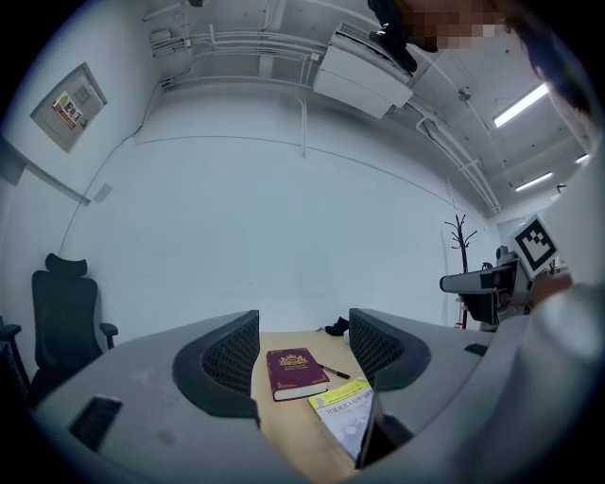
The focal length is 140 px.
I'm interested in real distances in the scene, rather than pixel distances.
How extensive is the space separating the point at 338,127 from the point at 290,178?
3.091ft

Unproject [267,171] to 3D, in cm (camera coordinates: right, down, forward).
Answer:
(-26.8, -49.1, 93.2)

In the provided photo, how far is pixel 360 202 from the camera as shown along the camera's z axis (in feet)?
3.597

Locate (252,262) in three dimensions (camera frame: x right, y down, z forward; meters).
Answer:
(-0.301, 0.123, 0.790)

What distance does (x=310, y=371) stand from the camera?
0.345 metres

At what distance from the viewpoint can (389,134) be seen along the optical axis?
5.117 feet

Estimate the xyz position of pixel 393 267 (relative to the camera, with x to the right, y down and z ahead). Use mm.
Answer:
(730, 223, 1060)

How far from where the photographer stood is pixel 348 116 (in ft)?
4.528

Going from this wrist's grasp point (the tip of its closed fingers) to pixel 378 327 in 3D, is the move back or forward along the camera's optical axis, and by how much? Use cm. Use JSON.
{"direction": "back", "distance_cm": 4.8}

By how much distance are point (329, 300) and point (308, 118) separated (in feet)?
5.404

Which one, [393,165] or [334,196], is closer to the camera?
[334,196]

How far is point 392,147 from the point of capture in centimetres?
147.6

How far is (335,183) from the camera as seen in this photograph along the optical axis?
3.498ft

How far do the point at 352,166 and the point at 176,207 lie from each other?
1.395 meters

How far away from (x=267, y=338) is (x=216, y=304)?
13.30 inches

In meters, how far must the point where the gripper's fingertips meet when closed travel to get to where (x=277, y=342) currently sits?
0.691

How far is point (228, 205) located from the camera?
0.815 m

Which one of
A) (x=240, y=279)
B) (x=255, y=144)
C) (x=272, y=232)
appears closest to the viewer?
(x=240, y=279)

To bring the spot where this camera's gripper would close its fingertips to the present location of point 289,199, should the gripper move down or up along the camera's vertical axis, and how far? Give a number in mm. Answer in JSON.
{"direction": "up", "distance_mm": 329}

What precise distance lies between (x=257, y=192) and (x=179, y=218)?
53.1 centimetres

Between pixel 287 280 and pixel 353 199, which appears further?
pixel 353 199

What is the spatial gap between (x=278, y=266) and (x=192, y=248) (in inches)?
20.64

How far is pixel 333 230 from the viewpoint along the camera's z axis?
3.194ft

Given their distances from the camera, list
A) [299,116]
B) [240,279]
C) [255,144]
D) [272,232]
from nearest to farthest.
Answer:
[240,279]
[272,232]
[255,144]
[299,116]

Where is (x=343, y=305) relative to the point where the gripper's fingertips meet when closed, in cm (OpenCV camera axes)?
(24.6, 37.6, 77.2)

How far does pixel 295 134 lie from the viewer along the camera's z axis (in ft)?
3.530
